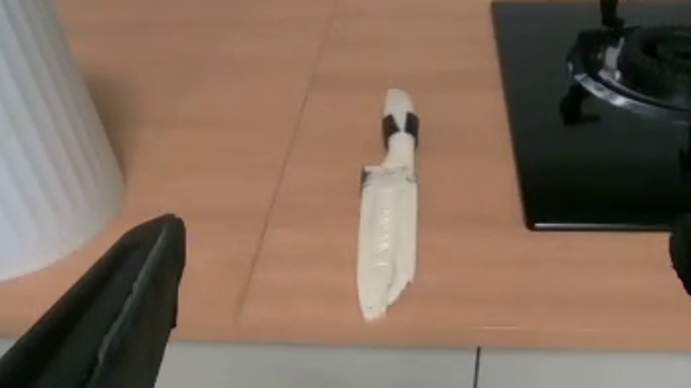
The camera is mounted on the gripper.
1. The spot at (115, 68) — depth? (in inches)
Approximately 28.0 in
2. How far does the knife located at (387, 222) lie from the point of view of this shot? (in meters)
Approximately 0.456 m
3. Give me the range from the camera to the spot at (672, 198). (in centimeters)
Approximately 47.8 cm
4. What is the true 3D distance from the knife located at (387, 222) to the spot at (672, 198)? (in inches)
Approximately 8.7 in
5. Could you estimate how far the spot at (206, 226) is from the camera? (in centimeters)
Approximately 48.9 cm
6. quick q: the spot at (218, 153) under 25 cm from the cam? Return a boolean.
False
